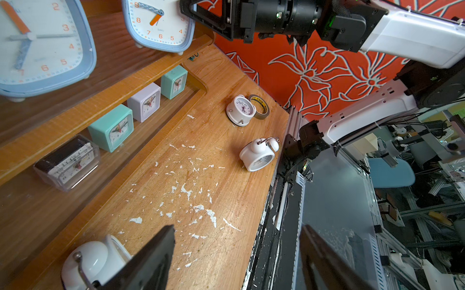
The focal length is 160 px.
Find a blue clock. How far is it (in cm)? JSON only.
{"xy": [160, 29], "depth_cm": 24.0}
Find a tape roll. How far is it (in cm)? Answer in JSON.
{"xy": [260, 116], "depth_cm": 59.3}
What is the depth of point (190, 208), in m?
0.33
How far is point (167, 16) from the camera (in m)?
0.24
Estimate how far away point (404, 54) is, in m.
0.27
